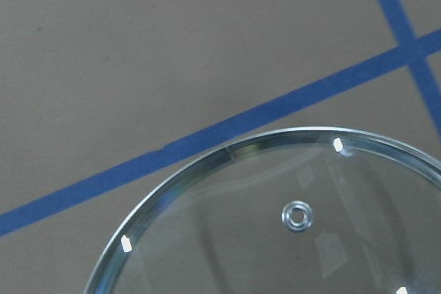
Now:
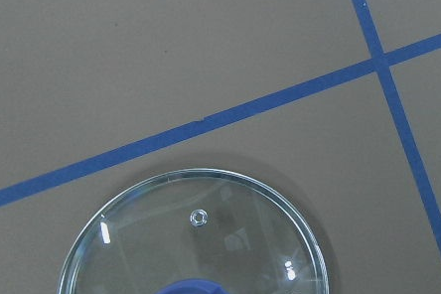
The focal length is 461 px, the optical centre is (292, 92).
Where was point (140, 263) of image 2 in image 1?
out of view
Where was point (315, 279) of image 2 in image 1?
out of view
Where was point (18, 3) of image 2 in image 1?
out of view
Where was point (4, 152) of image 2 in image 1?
out of view
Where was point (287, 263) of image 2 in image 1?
out of view
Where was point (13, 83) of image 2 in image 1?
out of view
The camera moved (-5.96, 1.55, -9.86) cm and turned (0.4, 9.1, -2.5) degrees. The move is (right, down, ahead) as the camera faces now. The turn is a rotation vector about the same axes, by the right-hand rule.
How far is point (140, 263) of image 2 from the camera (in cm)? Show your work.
Match in image 1: out of view, so can't triangulate
Estimated depth ~ 30.9 cm
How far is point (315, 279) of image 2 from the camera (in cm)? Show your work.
Match in image 1: out of view, so can't triangulate
Estimated depth ~ 32.6 cm
